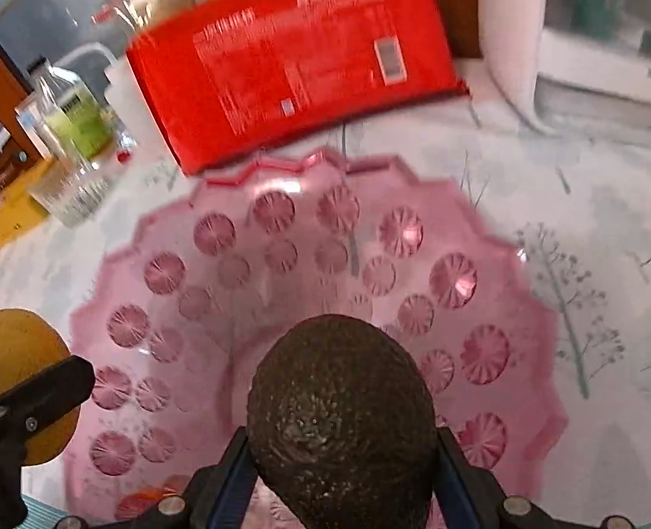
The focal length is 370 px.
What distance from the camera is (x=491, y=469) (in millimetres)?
123

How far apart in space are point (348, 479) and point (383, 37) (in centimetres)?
33.3

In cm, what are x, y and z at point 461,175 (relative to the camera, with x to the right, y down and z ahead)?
(10.9, -7.7, 28.4)

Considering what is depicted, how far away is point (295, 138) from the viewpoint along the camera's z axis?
35.3 cm

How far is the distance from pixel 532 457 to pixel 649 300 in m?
0.183

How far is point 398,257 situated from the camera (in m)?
0.213

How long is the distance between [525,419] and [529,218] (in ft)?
0.577

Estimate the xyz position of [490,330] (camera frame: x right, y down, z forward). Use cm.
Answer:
(7.9, 2.9, 16.2)

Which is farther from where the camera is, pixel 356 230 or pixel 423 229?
pixel 356 230

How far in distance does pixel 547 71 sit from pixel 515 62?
1.56 inches

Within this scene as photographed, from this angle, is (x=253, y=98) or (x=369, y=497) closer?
(x=369, y=497)

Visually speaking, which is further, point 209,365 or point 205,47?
point 205,47

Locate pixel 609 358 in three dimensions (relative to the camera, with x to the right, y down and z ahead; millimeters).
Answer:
(182, 50, 178)

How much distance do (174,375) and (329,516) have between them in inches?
6.79

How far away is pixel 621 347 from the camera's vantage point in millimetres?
180

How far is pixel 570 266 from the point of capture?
22.0 cm

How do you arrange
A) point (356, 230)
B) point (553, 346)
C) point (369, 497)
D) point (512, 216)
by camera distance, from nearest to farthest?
1. point (369, 497)
2. point (553, 346)
3. point (356, 230)
4. point (512, 216)

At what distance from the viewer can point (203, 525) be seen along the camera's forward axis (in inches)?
2.40

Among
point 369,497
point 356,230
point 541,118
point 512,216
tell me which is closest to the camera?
point 369,497

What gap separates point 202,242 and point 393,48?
0.775 feet

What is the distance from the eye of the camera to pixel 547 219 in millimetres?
245

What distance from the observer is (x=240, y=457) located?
0.091 m

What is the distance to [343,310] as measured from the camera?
0.229 m
